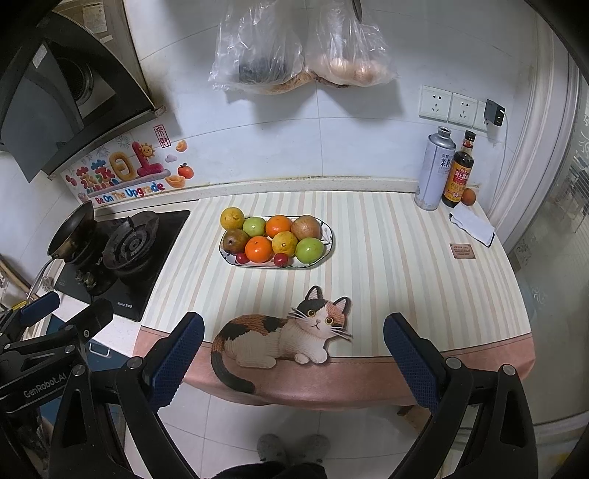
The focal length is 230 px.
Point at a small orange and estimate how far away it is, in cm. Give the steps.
Location: (279, 223)
Edges: (265, 230), (290, 219)
Size in the image = sqrt((290 - 265)^2 + (230 - 219)^2) = 27 px
Actual size: about 6.4 cm
Distance from the camera = focal length * actual size / size in the image = 230 * 6.4 / 27 = 54.5 cm
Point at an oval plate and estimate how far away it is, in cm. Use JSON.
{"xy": [326, 230], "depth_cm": 54.7}
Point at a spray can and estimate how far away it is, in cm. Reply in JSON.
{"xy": [440, 148], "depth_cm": 43.1}
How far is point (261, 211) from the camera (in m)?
0.659
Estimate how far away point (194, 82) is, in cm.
42.7
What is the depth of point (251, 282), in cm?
51.0
